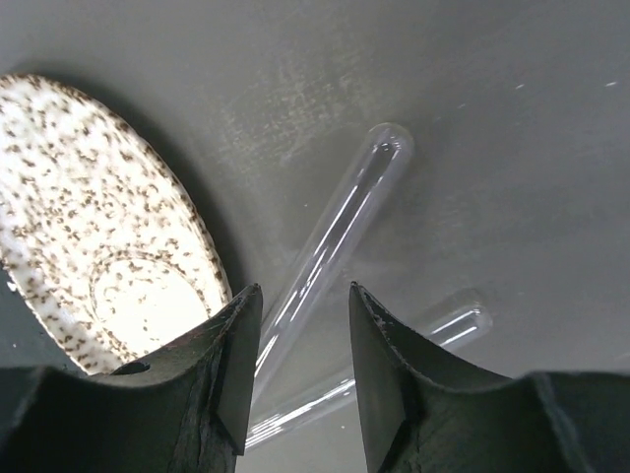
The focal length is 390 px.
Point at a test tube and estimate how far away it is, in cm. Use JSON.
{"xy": [377, 168], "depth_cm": 14.9}
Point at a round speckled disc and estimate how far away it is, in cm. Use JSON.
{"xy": [108, 253], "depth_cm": 18.2}
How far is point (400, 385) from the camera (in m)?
0.06
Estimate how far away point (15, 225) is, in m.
0.18
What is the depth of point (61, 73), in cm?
15.6
